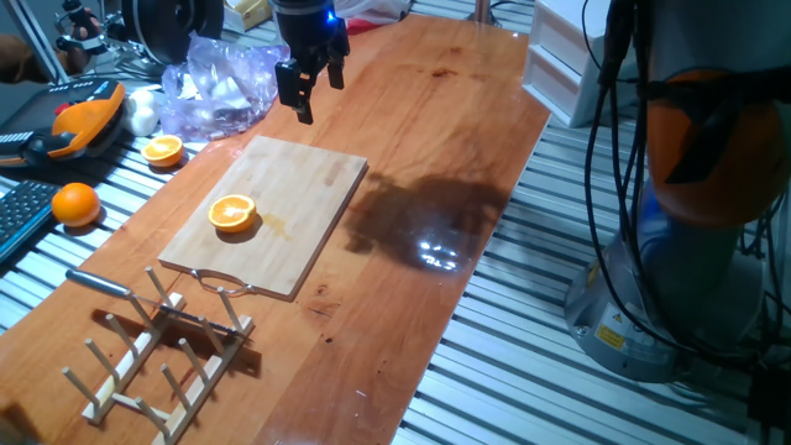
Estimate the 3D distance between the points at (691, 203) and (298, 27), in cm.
49.0
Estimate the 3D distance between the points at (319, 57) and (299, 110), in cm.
7.8
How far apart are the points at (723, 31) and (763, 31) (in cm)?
2.7
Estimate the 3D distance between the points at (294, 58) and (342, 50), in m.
0.114
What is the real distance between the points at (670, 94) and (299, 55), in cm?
45.2
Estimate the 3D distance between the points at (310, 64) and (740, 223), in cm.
53.5
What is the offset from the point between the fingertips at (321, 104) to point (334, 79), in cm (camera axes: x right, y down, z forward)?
1.7, -4.0, 1.5
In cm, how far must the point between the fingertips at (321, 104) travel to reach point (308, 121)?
4.9
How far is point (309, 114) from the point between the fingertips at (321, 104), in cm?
5.1
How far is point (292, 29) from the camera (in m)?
0.714
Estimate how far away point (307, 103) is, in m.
0.780
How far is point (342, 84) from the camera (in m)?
0.856
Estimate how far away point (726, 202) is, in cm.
49.1
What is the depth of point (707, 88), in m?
0.468
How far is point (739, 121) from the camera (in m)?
0.464
